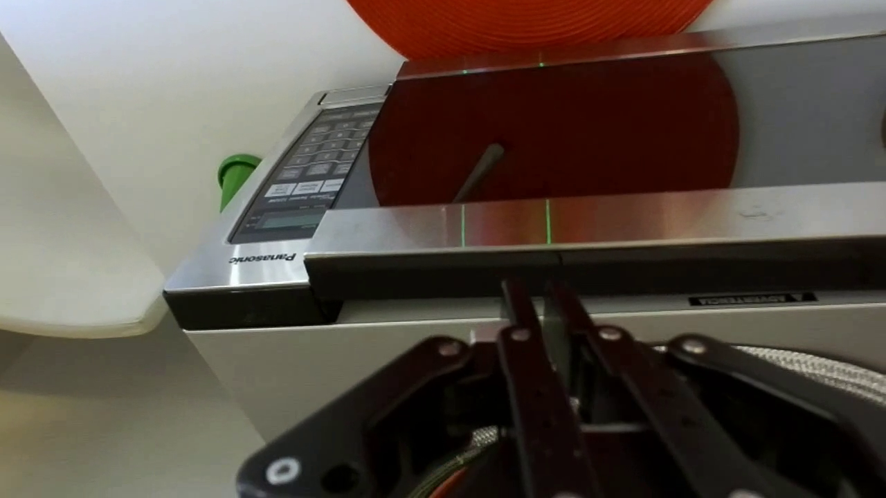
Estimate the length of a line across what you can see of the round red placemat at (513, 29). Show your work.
Actual span ≈ 27.3 cm
Endpoints: (372, 29), (682, 29)
Apparent span = 682 − 372 = 310 px
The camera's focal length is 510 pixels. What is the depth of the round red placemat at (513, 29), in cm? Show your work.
Depth = focal length × actual span / apparent span = 510 × 27.3 / 310 = 44.9 cm
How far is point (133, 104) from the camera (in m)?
0.54
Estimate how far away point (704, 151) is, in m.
0.28
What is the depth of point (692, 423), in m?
0.09
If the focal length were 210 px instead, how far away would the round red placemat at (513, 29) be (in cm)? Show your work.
Depth = focal length × actual span / apparent span = 210 × 27.3 / 310 = 18.5 cm
